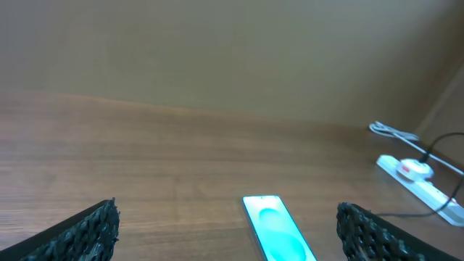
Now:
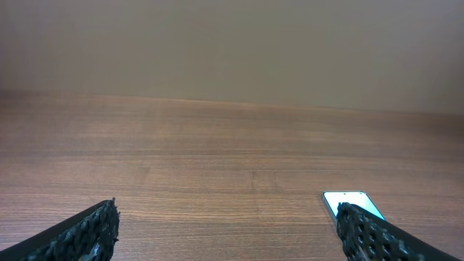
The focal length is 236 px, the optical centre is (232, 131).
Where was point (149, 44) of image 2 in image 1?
[68, 35]
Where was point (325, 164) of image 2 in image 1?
[247, 170]
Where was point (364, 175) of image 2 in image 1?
[280, 181]
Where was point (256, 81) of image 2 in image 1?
[188, 86]
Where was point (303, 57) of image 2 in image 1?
[234, 68]
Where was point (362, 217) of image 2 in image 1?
on the gripper
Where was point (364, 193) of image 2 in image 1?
[278, 197]
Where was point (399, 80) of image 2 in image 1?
[316, 96]
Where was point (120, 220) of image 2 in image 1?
[7, 239]
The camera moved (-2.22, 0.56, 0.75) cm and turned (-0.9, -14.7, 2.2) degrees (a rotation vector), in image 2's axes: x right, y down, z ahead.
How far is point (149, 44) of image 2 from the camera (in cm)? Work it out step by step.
In image 1: (68, 35)
Lens distortion: small
With the camera's turn undone = (68, 35) rotated by (0.9, 14.7, -2.2) degrees = (142, 48)
Disparity in x = 142 - 149 = -7 px, too small to triangulate
Estimated depth ~ 55.2 cm
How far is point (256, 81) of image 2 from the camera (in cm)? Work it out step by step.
In image 1: (188, 86)
Lens distortion: small
With the camera's turn undone = (188, 86) rotated by (0.9, 14.7, -2.2) degrees = (247, 83)
Disparity in x = 247 - 256 = -9 px, too small to triangulate
Estimated depth ~ 61.4 cm
